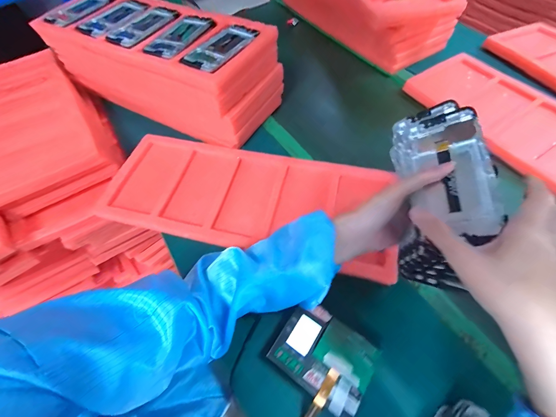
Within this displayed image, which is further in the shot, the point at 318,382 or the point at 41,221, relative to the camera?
the point at 41,221

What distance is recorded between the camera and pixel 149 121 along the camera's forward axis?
26.79 inches

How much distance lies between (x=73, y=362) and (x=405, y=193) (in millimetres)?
335

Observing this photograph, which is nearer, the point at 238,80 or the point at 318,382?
the point at 318,382

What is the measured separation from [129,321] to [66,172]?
38.8 cm

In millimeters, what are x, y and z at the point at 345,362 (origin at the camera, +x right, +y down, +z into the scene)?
(88, 201, 332)

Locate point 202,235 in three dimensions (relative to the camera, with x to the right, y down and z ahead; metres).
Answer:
(-0.136, 0.049, 0.460)

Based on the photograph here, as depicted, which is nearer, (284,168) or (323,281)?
(323,281)

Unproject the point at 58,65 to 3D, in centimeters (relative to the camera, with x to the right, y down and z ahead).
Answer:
(-56.6, -36.9, 65.3)

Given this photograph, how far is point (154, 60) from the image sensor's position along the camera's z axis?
0.499 m

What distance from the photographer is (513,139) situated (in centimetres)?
53.4

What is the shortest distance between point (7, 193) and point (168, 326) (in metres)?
0.435

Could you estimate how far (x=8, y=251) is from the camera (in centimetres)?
43.0

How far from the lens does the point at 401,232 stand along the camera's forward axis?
30.7 cm

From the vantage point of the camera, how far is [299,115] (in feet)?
3.204

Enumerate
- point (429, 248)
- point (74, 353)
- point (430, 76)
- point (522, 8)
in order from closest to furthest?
point (74, 353)
point (429, 248)
point (430, 76)
point (522, 8)

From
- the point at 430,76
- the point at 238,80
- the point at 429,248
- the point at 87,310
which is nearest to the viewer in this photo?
the point at 87,310

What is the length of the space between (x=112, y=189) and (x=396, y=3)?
2.476 feet

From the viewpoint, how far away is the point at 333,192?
0.478 m

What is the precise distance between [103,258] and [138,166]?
0.840 feet

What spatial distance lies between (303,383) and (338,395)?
0.146 ft

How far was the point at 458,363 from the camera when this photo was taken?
0.342 m

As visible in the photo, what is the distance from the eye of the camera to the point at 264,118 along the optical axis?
610 millimetres
